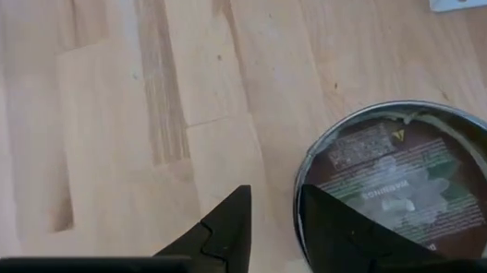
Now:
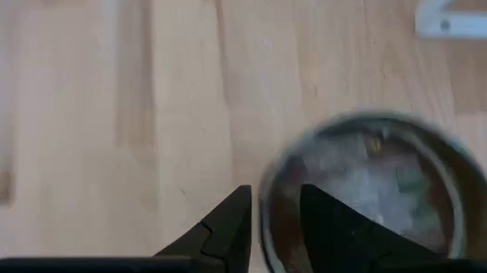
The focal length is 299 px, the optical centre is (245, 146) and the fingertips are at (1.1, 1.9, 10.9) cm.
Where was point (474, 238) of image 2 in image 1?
out of view
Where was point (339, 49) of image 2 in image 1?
[353, 40]
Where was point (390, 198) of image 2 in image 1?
[420, 184]
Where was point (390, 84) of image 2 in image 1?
[411, 66]
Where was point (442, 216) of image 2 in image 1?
[478, 196]
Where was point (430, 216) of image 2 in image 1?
[464, 197]
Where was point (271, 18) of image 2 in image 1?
[281, 20]
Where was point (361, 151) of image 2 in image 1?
[385, 140]
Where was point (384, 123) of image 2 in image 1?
[404, 111]
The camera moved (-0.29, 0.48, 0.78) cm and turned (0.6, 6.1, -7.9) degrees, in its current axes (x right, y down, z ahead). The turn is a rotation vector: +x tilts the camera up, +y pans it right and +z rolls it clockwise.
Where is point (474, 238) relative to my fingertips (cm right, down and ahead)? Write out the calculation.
Same point in image 1: out of view, so can't triangulate
Depth ≈ 10.8 cm
Right of the camera = (x - centre x) * depth / focal length = (474 - 245) * 10.8 / 299 = 8.3 cm
Down from the camera = (y - centre y) * depth / focal length = (238 - 146) * 10.8 / 299 = 3.3 cm
Offset = (right, down, depth) - fingertips = (8.3, 3.3, 10.8) - (1.1, 1.9, 10.9) = (7.2, 1.4, -0.1) cm
Between the fingers? no
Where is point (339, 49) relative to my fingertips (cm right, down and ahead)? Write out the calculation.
Same point in image 1: (353, 40)
Lens distortion: small
With the camera's turn undone = (353, 40) rotated by (-0.6, -6.1, 7.9) degrees = (331, 60)
Disparity in y = 60 - 49 = 11 px
Pixels from centre = 60 - 146 = -86 px
Depth = (focal length * move down - pixels from centre * move ahead) / disparity = (299 * 0.48 - (-86) * 0.78) / 11 = (143.52 - (-67.08)) / 11 = 210.6 / 11 = 19.1 cm
Right of the camera = (x - centre x) * depth / focal length = (339 - 245) * 19.1 / 299 = 6.0 cm
Down from the camera = (y - centre y) * depth / focal length = (49 - 146) * 19.1 / 299 = -6.2 cm
Offset = (right, down, depth) - fingertips = (6.0, -6.2, 19.1) - (1.1, 1.9, 10.9) = (4.9, -8.1, 8.2) cm
Between the fingers? no
